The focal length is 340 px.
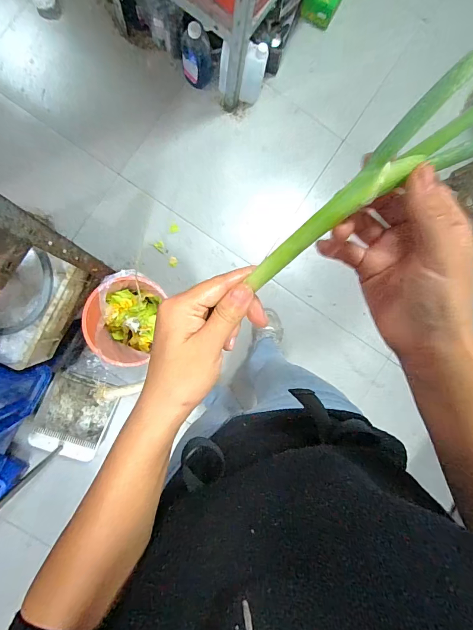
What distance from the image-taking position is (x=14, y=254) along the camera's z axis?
21.51 inches

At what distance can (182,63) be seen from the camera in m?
1.194

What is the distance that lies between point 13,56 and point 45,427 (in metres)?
1.278

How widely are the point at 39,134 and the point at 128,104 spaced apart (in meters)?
0.335

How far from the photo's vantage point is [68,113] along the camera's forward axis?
122.7cm

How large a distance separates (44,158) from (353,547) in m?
1.378

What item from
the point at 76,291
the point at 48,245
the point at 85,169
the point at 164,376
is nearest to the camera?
the point at 164,376

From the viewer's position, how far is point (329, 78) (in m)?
1.264

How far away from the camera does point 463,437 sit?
0.228 m

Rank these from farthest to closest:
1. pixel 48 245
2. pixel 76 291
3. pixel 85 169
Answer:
pixel 85 169, pixel 76 291, pixel 48 245

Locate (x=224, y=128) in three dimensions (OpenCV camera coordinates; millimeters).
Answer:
(-45, -688, 1266)

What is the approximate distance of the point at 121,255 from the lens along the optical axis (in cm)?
121.3

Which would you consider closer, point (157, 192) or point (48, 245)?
point (48, 245)

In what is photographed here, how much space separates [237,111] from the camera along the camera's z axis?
126.3cm

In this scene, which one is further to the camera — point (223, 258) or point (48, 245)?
point (223, 258)

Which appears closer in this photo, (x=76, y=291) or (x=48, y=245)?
(x=48, y=245)

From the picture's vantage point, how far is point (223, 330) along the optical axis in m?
0.231

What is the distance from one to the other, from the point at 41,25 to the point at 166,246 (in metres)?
0.899

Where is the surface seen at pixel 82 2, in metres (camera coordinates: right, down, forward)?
(-0.555, -1.126, 1.236)

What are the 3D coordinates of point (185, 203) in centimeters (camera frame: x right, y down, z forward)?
(-18.1, -39.6, 122.7)

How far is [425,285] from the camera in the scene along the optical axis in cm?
19.5

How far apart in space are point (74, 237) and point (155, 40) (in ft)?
2.447

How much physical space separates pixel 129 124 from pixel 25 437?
1154 mm
